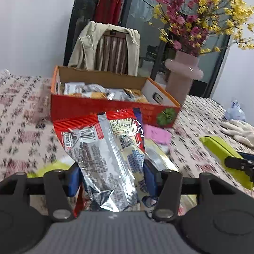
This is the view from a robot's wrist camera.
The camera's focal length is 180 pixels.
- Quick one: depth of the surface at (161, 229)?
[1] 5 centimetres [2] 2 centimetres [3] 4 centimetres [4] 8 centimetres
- [1] 5 centimetres
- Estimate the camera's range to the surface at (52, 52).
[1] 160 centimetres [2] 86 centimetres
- [1] 160 centimetres
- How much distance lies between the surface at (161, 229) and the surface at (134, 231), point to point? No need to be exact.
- 1 centimetre
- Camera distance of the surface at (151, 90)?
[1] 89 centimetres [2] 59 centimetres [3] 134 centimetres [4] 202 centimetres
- [2] 59 centimetres
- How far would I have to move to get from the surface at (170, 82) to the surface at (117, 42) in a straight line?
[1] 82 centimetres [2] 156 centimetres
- [1] 82 centimetres
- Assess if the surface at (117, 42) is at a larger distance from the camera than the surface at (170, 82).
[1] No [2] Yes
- [2] Yes
